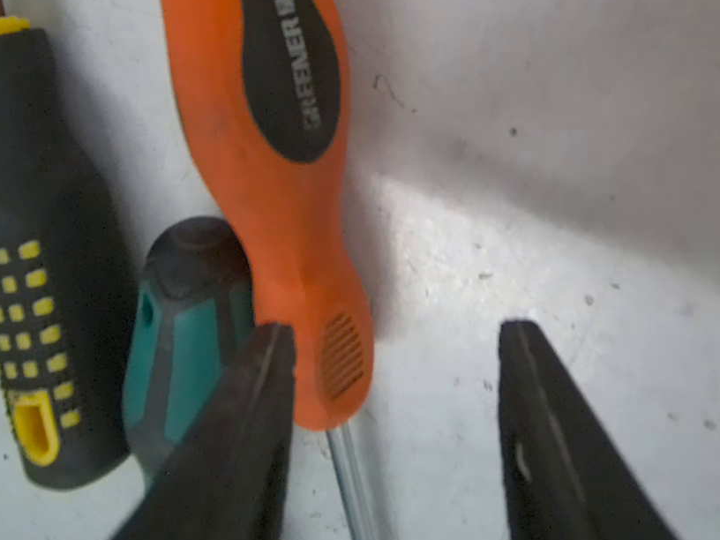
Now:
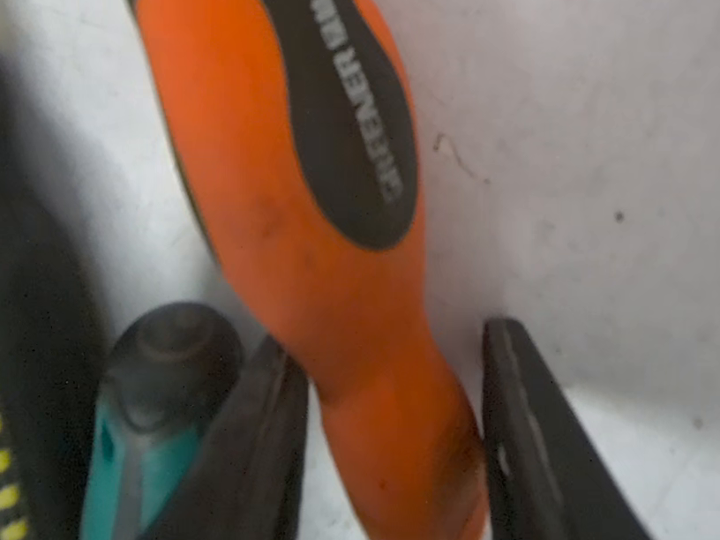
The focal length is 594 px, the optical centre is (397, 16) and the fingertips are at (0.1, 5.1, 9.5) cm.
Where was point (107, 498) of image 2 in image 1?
[146, 353]
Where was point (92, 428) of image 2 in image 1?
[131, 307]
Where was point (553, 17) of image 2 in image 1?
out of view
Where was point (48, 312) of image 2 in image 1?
[89, 224]
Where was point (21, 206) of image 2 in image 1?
[67, 146]
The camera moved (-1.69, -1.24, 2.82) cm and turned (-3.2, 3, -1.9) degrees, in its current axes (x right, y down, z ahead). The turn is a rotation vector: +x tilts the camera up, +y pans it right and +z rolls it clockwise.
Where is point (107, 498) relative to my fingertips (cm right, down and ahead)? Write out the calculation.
In image 1: (146, 353)
Lens distortion: small
With the camera's turn undone = (146, 353) rotated by (3.2, -3, 1.9) degrees = (106, 309)
Shift in y = 309 − 498 = -189 px
Pixels from centre = 309 − 16 = 293 px
Depth = (focal length × move down − pixels from centre × move ahead) / shift = (594 × (-1.24) − 293 × 2.82) / (-189) = (-736.56 − 826.26) / (-189) = -1562.82 / (-189) = 8.3 cm
Right of the camera ≈ -4.0 cm
Down from the camera ≈ 6.3 cm
From the fingertips = (right, down, depth) − fingertips = (-4.0, 6.3, 8.3) − (0.1, 5.1, 9.5) = (-4.1, 1.2, -1.2) cm
Between the fingers? maybe
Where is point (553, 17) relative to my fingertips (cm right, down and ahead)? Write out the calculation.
In image 1: out of view, so can't triangulate
Depth by eye ≈ 8.2 cm
Right of the camera = (x − centre x) × depth / focal length = (553 − 397) × 8.2 / 594 = 2.2 cm
Down from the camera = (y − centre y) × depth / focal length = (17 − 16) × 8.2 / 594 = 0.0 cm
From the fingertips = (right, down, depth) − fingertips = (2.2, 0.0, 8.2) − (0.1, 5.1, 9.5) = (2.1, -5.1, -1.3) cm
Between the fingers? no
